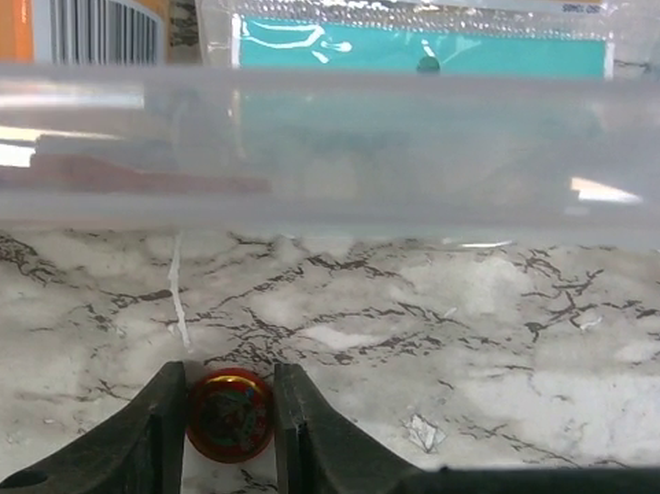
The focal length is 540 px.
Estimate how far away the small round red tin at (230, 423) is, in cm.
15.3
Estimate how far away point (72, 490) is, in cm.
6.7
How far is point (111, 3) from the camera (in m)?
0.105
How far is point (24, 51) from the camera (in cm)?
10.2
